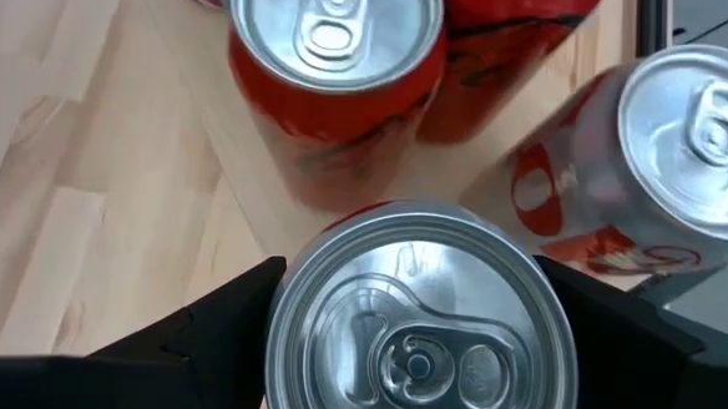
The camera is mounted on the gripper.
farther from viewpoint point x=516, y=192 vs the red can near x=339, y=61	point x=516, y=192
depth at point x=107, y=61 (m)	0.387
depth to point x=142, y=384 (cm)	5.0
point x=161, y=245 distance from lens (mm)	353
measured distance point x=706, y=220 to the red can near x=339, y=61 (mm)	104
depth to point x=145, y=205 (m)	0.359
